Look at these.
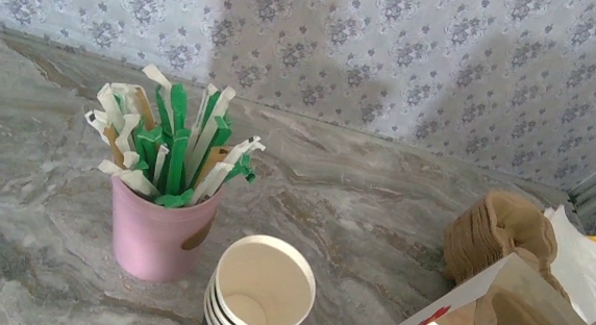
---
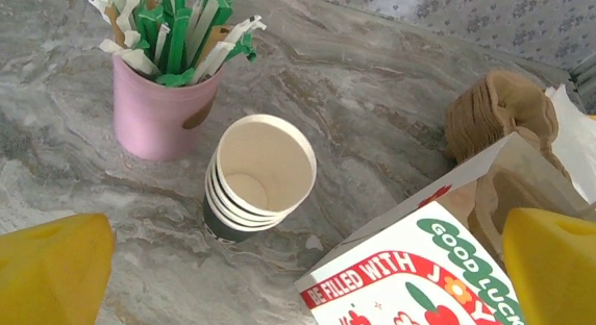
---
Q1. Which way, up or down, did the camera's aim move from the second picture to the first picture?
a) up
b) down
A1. a

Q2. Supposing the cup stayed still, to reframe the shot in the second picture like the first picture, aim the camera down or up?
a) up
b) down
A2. a

